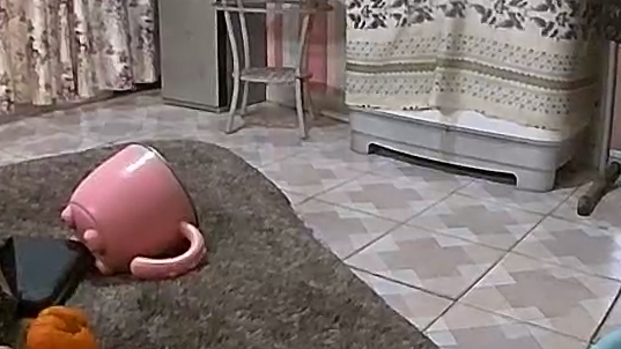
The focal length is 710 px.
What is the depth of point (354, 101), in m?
2.367
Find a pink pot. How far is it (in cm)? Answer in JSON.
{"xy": [132, 214], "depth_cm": 47.2}
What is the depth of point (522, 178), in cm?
205.9
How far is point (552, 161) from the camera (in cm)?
201.2
